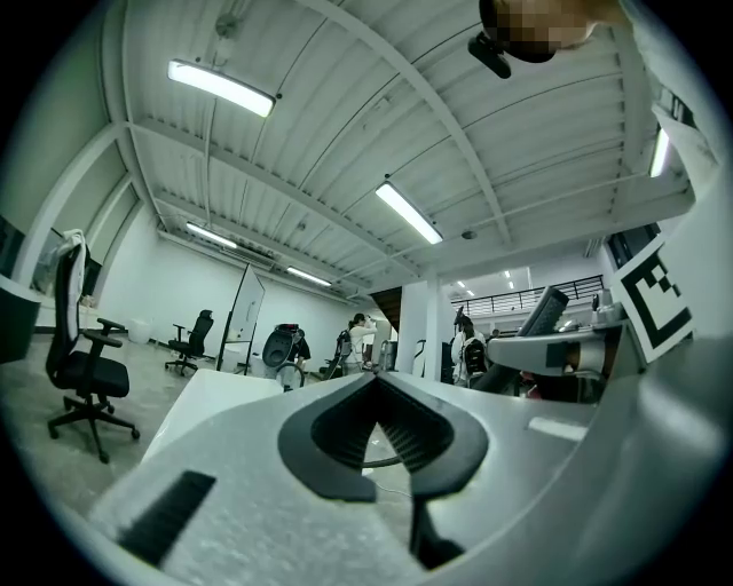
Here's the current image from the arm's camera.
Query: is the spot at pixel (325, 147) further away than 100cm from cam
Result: yes
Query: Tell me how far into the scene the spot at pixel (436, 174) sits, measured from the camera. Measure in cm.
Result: 168
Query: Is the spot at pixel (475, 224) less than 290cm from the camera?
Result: yes
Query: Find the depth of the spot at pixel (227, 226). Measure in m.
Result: 2.70
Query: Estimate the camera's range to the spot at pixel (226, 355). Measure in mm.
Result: 2978
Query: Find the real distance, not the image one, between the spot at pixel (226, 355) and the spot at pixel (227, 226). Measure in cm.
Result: 272
